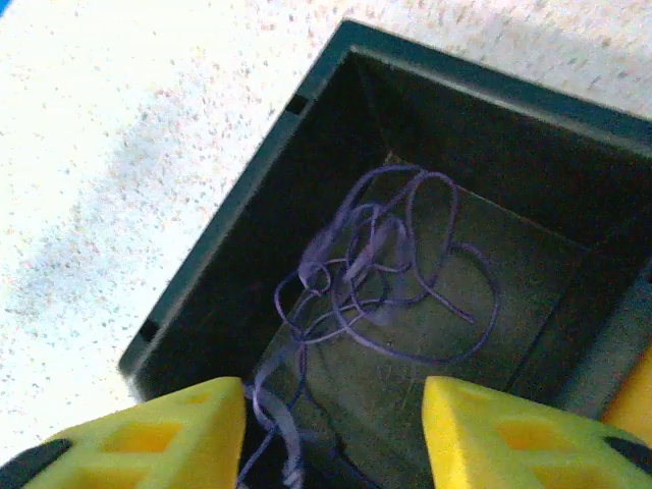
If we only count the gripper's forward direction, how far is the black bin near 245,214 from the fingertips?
About 57mm.
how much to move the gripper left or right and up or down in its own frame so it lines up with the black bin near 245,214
Left 29mm, then up 23mm.
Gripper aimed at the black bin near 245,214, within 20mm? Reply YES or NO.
NO
